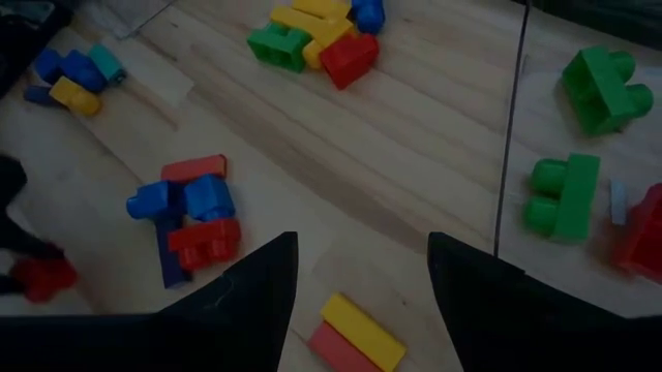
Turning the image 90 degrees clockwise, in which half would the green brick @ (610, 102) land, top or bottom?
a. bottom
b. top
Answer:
a.
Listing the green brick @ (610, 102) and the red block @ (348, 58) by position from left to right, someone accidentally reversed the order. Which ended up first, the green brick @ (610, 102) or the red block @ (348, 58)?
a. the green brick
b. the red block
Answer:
a.
